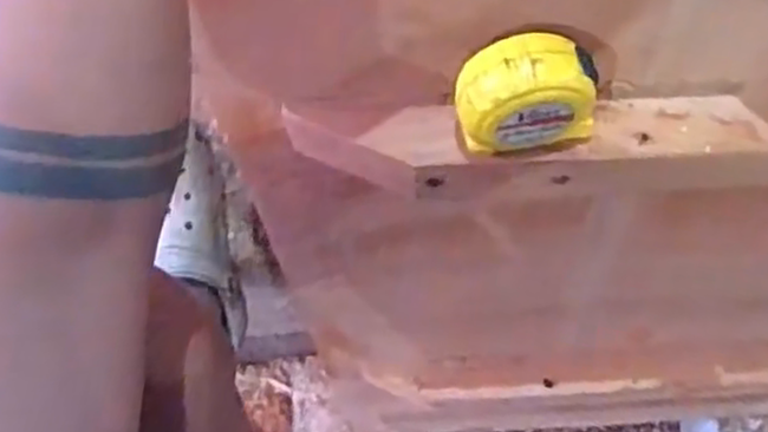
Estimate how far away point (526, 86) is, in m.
0.44
